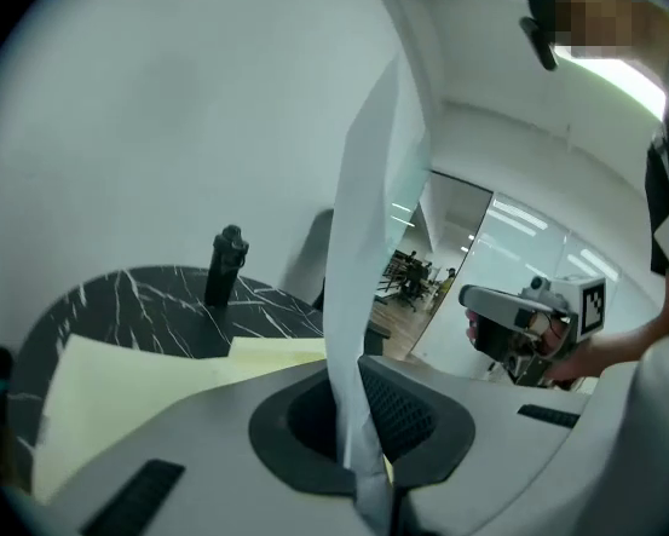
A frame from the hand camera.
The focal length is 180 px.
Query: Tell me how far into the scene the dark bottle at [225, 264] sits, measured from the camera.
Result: roughly 0.426 metres
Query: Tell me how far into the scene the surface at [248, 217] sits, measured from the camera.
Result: roughly 0.804 metres
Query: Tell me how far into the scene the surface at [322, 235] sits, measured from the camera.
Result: roughly 1.261 metres
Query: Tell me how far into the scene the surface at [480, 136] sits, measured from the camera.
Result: roughly 1.624 metres
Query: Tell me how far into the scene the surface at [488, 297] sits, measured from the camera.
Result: roughly 0.151 metres
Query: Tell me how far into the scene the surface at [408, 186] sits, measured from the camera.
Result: roughly 2.057 metres
